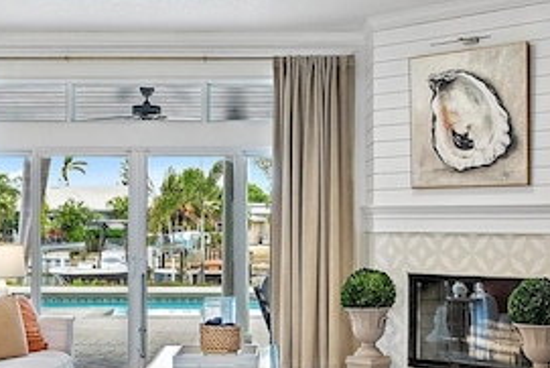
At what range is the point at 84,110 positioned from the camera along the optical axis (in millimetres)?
8108

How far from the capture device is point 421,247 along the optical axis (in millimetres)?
7006

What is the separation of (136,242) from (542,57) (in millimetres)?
3621

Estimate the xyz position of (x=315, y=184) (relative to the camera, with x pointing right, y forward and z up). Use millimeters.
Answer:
(329, 7763, -2)

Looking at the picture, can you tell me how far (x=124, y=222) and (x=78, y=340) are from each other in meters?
1.07

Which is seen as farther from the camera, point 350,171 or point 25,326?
point 350,171

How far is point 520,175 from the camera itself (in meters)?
6.43

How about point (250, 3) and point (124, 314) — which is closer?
point (250, 3)

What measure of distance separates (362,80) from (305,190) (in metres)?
1.01

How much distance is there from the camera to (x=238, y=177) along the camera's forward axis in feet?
26.6

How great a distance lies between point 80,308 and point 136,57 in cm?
216

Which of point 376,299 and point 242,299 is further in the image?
point 242,299

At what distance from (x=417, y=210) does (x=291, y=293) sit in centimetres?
138

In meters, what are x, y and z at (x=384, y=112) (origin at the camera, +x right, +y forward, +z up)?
(0.82, 7.18, 0.53)

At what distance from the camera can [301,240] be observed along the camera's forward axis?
777cm

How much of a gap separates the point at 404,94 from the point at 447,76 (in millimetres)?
390

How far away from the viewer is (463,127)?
672 centimetres

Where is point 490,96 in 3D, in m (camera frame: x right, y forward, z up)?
(1.48, 6.59, 0.60)

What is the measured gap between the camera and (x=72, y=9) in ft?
22.8

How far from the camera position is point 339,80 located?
25.7 feet

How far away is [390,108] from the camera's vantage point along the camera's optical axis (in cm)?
716
